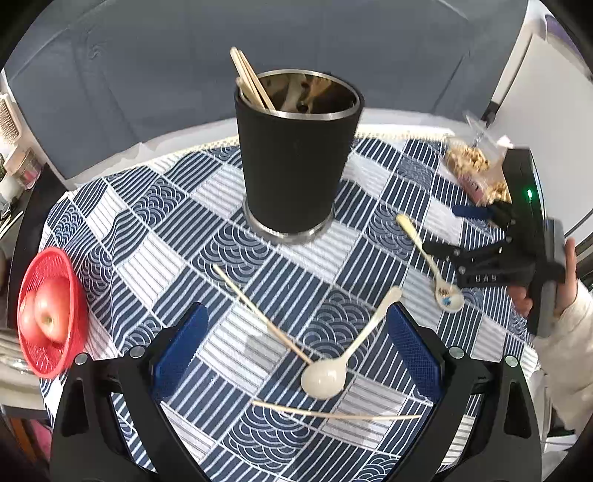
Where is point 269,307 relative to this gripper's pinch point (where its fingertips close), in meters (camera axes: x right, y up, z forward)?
(-0.030, -0.040, 0.125)

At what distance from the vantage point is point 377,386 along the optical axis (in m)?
0.218

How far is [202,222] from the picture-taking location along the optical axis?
0.911 ft

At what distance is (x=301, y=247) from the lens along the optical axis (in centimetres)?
28.4

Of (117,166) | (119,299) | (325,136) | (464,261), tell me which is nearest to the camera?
(325,136)

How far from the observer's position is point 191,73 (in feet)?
0.799

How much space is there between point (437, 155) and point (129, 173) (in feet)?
1.910

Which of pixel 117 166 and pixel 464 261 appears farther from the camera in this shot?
pixel 117 166

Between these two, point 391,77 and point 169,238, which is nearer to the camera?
point 169,238

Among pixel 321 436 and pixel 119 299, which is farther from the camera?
pixel 119 299

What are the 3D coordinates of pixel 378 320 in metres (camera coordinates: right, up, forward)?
(0.101, -0.092, 0.250)

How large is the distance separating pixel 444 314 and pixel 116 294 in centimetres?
44.9

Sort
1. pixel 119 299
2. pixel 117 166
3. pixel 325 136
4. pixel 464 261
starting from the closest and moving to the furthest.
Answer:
pixel 325 136
pixel 464 261
pixel 119 299
pixel 117 166

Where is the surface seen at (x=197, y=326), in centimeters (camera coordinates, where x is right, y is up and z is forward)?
(-4.8, -4.1, 9.9)

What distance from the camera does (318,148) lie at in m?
0.158

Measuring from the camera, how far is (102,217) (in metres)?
0.255

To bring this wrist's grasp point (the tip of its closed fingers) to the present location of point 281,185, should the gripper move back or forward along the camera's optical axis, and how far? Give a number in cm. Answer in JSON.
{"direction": "forward", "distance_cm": 6.4}

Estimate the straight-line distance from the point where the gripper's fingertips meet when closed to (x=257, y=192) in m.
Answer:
0.126

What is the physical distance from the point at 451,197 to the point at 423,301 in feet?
0.714

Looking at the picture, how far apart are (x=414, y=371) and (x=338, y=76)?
43.0 centimetres

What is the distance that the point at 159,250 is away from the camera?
0.257 metres

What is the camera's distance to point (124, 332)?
0.215 metres

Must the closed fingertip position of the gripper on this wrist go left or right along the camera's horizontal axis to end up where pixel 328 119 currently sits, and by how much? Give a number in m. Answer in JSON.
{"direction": "right", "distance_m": 0.023}

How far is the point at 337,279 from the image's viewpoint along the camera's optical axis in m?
0.277

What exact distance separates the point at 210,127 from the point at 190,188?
0.429 ft

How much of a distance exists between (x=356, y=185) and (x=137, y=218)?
328 mm

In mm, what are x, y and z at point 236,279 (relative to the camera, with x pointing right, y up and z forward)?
(-70, -43, 261)
